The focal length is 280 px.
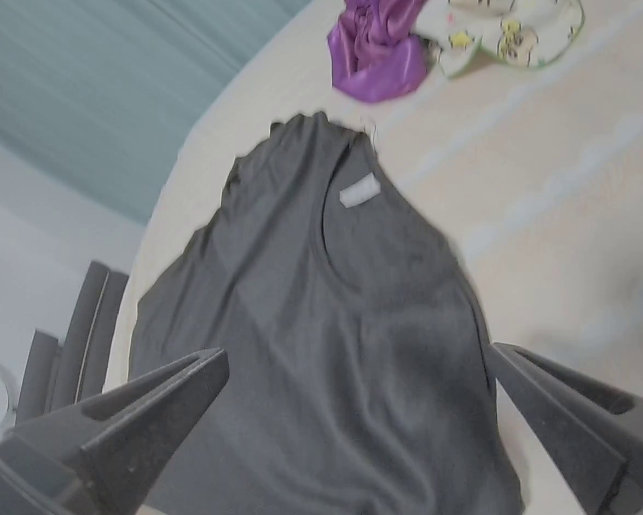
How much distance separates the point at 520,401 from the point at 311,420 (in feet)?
0.45

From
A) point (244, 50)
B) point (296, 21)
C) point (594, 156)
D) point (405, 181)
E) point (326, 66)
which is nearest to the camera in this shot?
point (594, 156)

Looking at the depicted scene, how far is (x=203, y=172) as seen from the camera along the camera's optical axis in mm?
663

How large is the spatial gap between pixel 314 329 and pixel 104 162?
91.90 inches

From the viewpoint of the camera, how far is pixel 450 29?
0.16 m

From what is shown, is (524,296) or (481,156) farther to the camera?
(481,156)

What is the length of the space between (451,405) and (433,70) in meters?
0.27

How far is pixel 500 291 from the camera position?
0.438ft

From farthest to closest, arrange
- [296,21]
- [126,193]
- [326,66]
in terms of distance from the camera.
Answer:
[126,193] → [296,21] → [326,66]

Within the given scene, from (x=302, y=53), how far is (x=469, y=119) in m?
0.53

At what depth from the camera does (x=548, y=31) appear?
5.35 inches

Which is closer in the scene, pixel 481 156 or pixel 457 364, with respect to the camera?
pixel 457 364

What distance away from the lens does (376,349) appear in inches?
6.39

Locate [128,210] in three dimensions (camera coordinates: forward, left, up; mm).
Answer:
(2161, 1657, 343)

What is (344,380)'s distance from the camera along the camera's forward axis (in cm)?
17.1

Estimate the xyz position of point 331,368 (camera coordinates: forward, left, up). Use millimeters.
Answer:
(182, -6, -72)

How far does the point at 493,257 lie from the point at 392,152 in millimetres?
129

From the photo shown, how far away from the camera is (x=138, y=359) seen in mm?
472

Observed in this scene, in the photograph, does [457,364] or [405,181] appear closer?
[457,364]

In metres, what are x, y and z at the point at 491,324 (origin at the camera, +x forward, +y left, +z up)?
(0.131, -0.087, -0.037)

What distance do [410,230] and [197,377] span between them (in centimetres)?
14.5

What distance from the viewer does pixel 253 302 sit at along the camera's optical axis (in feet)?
0.87

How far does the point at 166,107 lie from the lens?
149.5 centimetres
